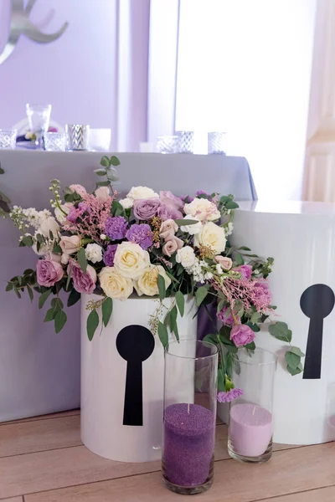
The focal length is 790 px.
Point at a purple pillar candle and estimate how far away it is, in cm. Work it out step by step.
Pixel: (188, 443)
Opposite edges: (187, 485), (189, 404)
Span in the image = sqrt((189 - 187)^2 + (485 - 404)^2) = 81 px
Real span ≈ 16.8 cm
Distance from the camera = focal length * real span / span in the image = 790 * 16.8 / 81 = 163.9 cm
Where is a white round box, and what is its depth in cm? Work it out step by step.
Pixel: (114, 376)
Opposite edges: (115, 458), (137, 298)
Span in the image = sqrt((137 - 115)^2 + (458 - 298)^2) = 162 px
Real span ≈ 36.1 cm
Distance from the camera = focal length * real span / span in the image = 790 * 36.1 / 162 = 176.0 cm
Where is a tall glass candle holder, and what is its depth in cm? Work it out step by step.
Pixel: (188, 415)
Opposite edges: (187, 494), (192, 340)
Span in the image = sqrt((192 - 187)^2 + (494 - 340)^2) = 154 px
Real span ≈ 32.3 cm
Distance from the camera = focal length * real span / span in the image = 790 * 32.3 / 154 = 165.7 cm
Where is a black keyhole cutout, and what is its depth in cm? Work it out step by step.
Pixel: (134, 357)
Opposite edges: (132, 424), (136, 325)
Span in the image = sqrt((136 - 132)^2 + (424 - 325)^2) = 99 px
Real span ≈ 21.9 cm
Distance from the camera = focal length * real span / span in the image = 790 * 21.9 / 99 = 174.8 cm
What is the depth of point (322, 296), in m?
1.802
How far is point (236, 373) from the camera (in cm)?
180.5
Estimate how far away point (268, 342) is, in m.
1.840
